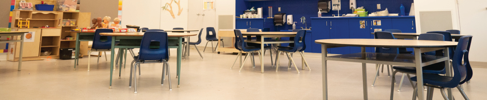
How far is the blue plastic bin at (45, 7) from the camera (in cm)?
561.7
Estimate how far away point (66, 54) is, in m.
5.805
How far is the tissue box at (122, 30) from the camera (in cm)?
421.9
